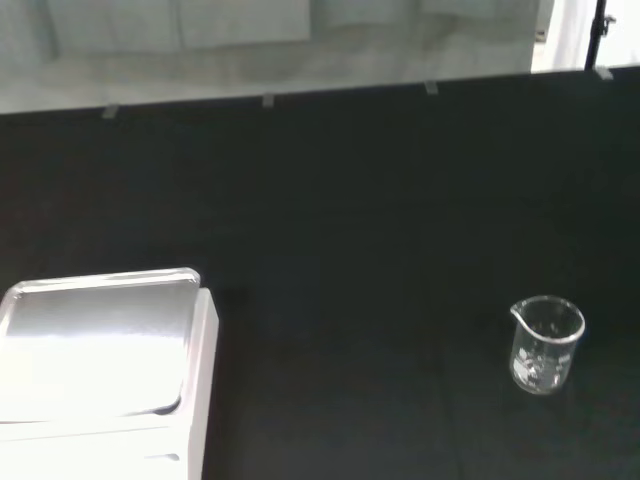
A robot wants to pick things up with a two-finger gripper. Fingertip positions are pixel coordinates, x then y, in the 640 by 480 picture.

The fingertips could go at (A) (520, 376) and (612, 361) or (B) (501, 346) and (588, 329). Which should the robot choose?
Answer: B

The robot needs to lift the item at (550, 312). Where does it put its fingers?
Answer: [[496, 323], [590, 351]]

